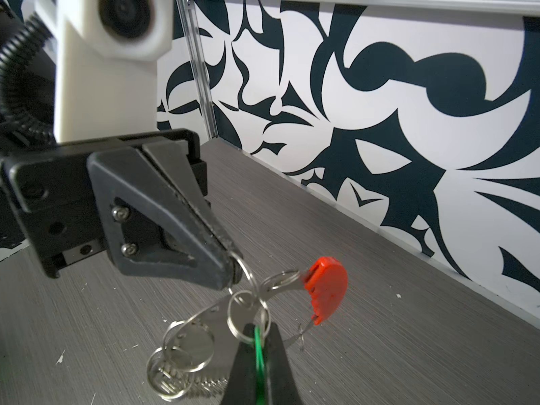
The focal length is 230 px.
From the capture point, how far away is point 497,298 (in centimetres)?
46.0

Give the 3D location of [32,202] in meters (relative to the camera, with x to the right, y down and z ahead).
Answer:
(-0.100, 0.000, 0.091)

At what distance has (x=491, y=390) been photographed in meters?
0.35

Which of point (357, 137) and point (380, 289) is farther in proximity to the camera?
point (357, 137)

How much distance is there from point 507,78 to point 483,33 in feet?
0.21

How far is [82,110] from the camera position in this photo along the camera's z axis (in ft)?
0.35

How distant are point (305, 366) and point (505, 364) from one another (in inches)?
12.62

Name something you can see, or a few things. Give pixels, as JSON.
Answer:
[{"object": "keyring", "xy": [327, 293]}, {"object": "keys", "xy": [242, 312]}]

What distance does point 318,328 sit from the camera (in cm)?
41.1

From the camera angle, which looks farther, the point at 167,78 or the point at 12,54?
the point at 167,78

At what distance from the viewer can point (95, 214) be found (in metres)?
0.12

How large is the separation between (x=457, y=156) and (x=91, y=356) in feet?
2.34

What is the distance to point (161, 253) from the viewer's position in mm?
121

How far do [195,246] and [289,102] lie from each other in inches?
22.02

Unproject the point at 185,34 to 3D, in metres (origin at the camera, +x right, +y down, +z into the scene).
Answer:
(-0.251, -0.466, 0.668)

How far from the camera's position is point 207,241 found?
0.09 m

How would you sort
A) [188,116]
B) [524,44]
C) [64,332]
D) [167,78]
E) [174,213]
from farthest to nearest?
1. [188,116]
2. [167,78]
3. [64,332]
4. [524,44]
5. [174,213]

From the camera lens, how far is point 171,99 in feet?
2.37
